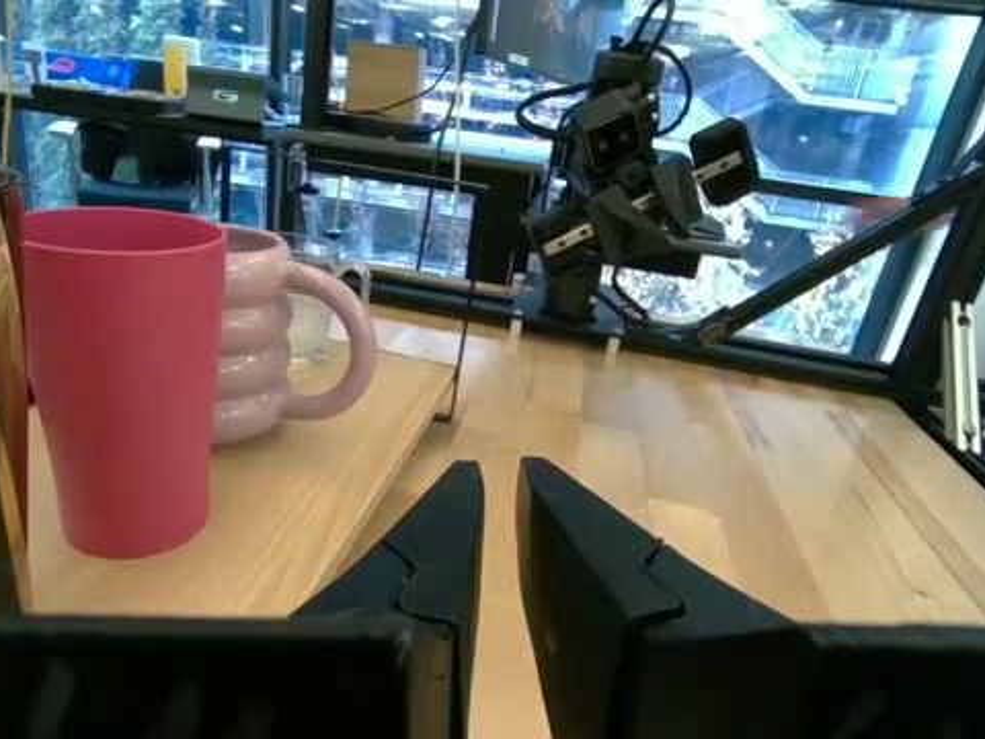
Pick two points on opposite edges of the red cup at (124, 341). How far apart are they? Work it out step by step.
True size: about 14.1 cm
Endpoints: (124, 208), (124, 557)
Size in the image = 557 - 208 = 349 px
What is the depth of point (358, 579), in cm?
6.8
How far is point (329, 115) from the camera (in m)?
1.203
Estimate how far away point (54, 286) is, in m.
0.210
